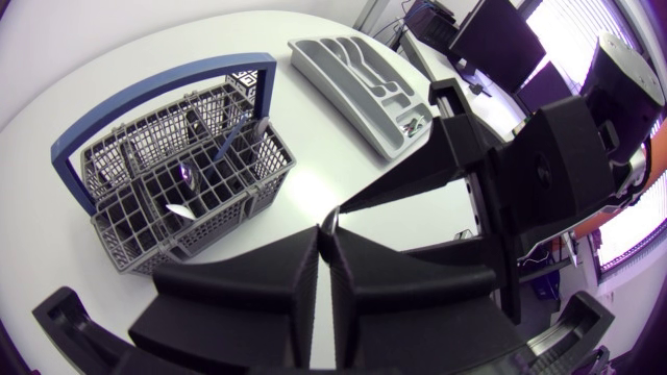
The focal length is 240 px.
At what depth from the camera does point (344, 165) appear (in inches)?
17.12

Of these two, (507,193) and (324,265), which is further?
(324,265)

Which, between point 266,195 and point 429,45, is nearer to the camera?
point 266,195

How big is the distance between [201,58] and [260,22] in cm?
27.0

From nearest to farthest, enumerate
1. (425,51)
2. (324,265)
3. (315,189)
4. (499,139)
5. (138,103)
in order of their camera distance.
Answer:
(138,103), (324,265), (315,189), (499,139), (425,51)

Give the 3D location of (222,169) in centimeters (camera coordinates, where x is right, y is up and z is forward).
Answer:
(-10.1, 0.1, 22.2)

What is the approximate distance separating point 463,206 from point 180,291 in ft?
2.020

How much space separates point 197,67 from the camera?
0.143 metres

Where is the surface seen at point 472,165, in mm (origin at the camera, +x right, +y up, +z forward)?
(82, 3, 111)

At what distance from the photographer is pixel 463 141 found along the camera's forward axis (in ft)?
0.365

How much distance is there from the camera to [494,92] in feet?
4.304

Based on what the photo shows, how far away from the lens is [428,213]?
457mm

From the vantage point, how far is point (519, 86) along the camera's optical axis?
1.056 m

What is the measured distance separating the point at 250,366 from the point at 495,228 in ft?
0.423

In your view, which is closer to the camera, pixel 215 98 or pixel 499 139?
pixel 215 98

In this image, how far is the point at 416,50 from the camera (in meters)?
1.014

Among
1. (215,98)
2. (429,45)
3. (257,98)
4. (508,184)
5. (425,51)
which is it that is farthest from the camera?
(429,45)

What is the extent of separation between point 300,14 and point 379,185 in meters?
0.841

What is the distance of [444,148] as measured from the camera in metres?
0.112

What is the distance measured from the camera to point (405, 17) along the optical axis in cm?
111.9

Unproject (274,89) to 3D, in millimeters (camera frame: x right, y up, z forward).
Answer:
(-103, 171, 472)

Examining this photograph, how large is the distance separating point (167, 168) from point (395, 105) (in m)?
0.546

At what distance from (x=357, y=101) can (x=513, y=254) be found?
0.492 meters
